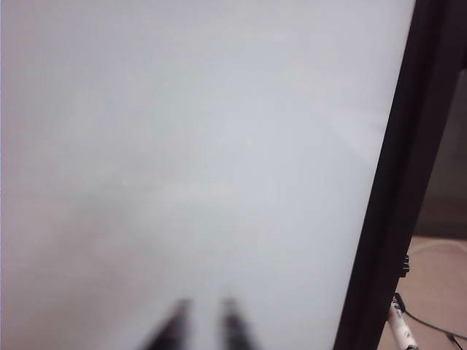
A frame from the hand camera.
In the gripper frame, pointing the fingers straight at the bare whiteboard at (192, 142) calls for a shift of 3.3 centimeters left and 4.1 centimeters down.
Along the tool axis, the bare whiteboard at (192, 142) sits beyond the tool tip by 18.9 centimeters.
